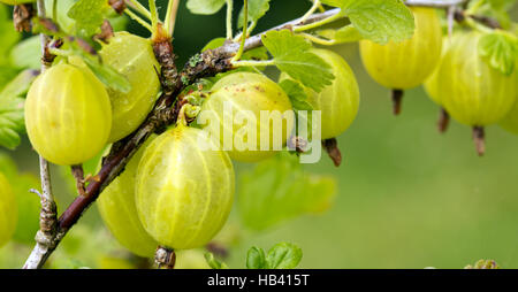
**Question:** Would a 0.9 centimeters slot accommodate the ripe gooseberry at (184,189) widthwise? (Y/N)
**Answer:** N

